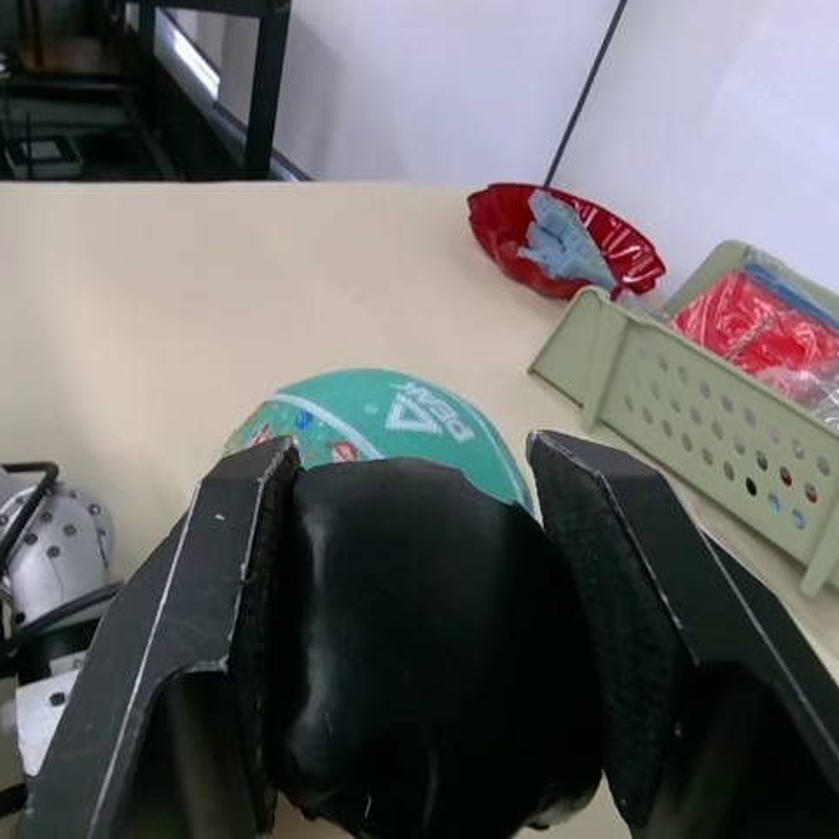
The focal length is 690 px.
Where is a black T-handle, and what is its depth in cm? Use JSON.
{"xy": [418, 654], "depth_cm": 6.9}
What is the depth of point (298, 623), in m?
0.07
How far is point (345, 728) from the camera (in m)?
0.06
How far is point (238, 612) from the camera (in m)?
0.06
